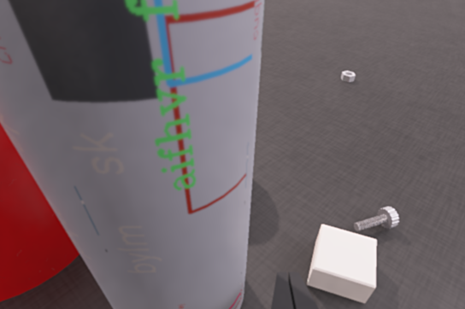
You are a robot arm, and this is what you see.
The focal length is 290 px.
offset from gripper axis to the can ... left: 0.028 m / up: 0.057 m
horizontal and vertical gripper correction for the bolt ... right: 0.059 m / up: 0.001 m
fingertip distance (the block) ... 0.035 m
